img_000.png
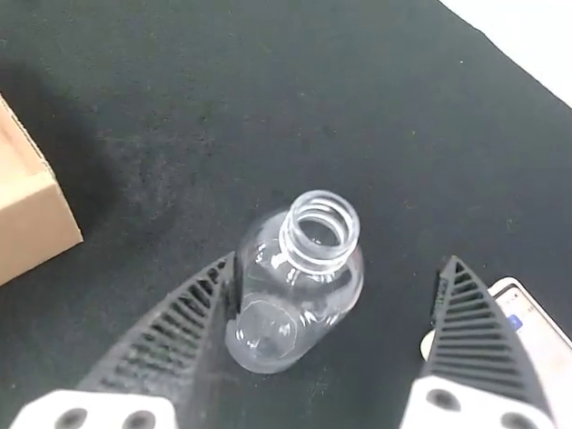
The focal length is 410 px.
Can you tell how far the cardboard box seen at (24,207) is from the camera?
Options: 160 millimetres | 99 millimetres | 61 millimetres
160 millimetres
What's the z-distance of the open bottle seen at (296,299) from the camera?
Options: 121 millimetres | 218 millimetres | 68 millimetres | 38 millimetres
121 millimetres
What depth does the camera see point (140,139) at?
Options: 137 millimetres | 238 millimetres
238 millimetres
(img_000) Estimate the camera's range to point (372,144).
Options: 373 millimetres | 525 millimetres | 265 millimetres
265 millimetres
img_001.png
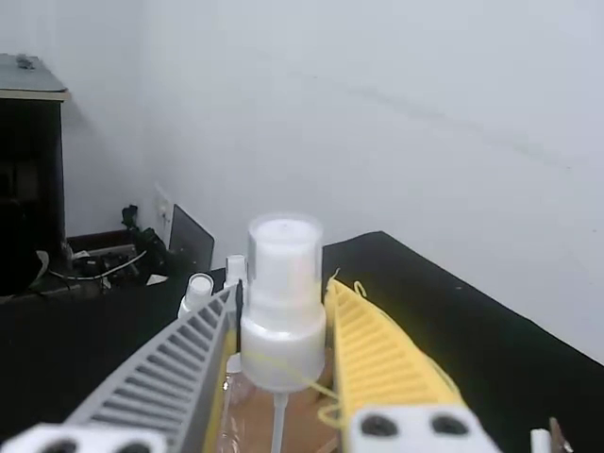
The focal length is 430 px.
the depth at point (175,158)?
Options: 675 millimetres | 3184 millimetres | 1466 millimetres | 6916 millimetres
1466 millimetres
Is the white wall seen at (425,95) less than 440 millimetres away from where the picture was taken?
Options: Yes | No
No
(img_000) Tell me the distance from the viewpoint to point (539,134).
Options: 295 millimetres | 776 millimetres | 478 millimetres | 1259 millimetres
295 millimetres
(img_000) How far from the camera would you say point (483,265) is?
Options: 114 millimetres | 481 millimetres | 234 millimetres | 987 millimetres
234 millimetres
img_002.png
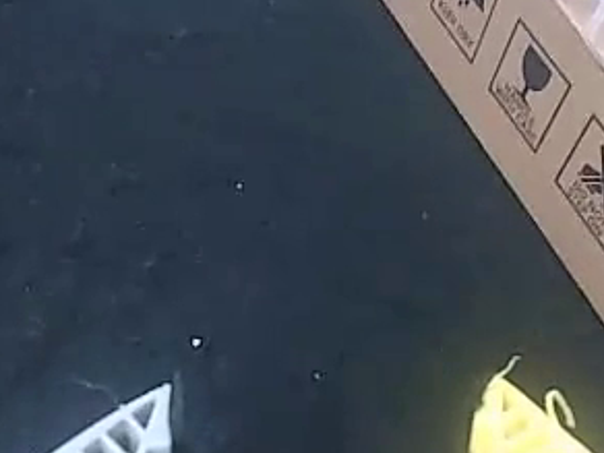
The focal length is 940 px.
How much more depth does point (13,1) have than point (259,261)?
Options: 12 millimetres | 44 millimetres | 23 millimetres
44 millimetres
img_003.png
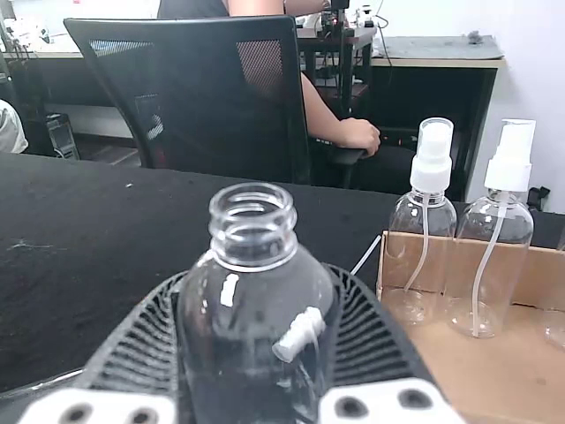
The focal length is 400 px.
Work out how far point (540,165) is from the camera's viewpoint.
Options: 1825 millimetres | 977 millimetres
1825 millimetres
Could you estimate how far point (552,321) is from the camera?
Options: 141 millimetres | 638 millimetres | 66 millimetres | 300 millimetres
300 millimetres
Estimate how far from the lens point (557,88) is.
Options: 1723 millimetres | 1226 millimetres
1723 millimetres
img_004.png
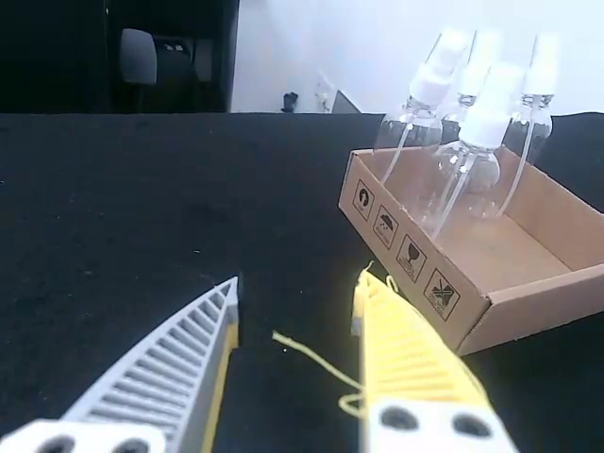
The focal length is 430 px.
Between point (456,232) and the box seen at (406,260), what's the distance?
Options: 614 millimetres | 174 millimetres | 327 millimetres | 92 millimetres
92 millimetres
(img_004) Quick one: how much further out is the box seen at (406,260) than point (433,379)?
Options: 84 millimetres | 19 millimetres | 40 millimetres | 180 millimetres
180 millimetres
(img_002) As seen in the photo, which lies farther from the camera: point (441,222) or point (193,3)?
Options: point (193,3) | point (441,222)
point (193,3)
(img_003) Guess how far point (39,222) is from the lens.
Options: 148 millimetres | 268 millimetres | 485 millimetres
485 millimetres
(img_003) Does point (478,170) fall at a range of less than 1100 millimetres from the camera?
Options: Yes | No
No
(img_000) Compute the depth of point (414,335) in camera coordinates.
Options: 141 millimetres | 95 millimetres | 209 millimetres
209 millimetres
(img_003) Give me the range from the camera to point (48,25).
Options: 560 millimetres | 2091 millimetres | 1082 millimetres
2091 millimetres
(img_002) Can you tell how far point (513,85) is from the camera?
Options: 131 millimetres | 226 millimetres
226 millimetres
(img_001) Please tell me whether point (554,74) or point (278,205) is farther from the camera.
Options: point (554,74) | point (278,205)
point (278,205)
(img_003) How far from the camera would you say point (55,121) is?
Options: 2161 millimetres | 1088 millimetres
2161 millimetres
